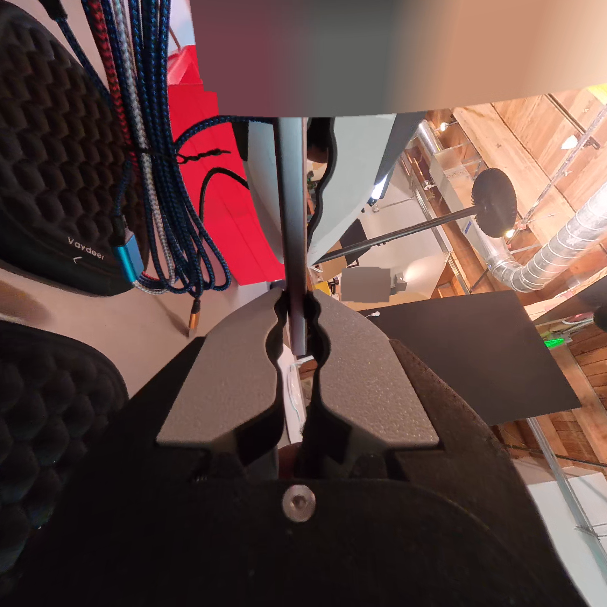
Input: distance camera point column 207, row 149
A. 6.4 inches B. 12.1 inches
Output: B
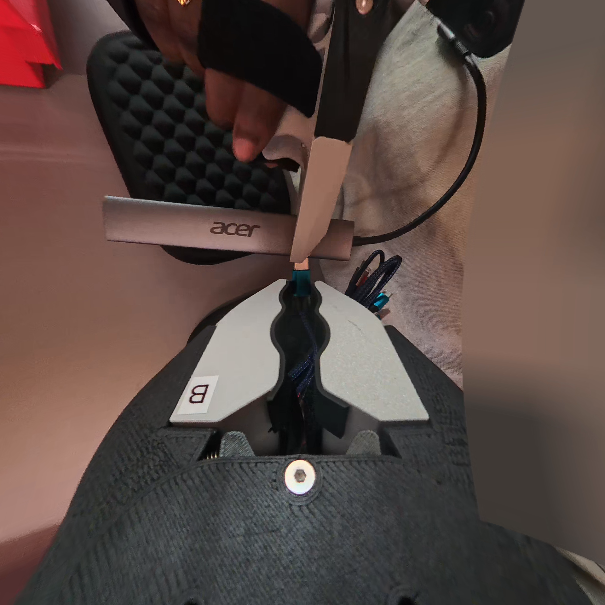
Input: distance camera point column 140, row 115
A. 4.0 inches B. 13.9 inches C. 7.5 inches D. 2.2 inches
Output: C
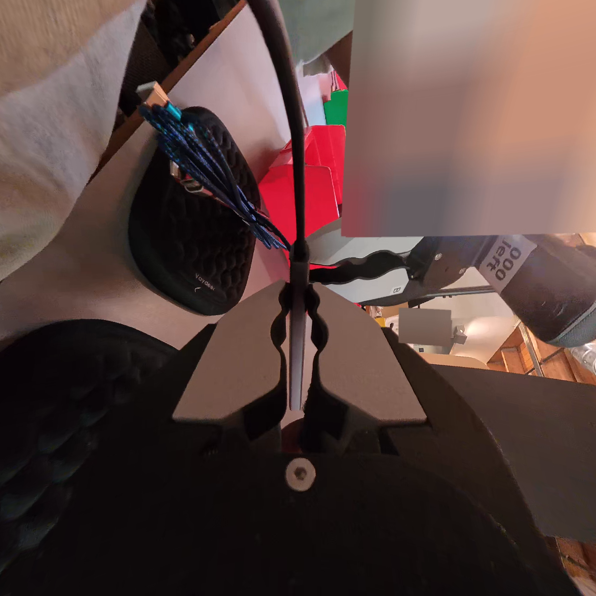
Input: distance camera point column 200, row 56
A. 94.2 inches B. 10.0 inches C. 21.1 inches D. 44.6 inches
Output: B
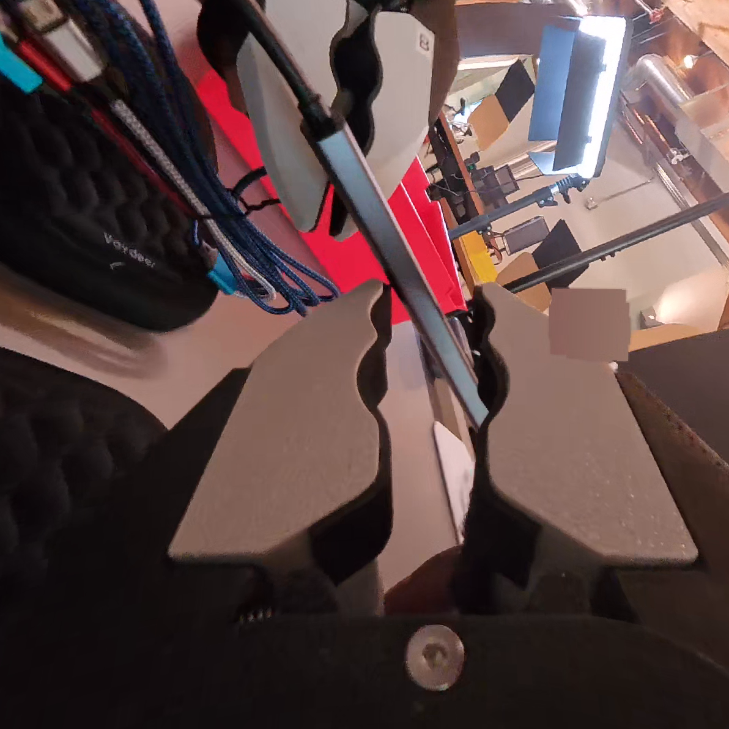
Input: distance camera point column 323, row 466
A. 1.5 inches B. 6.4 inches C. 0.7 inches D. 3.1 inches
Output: D
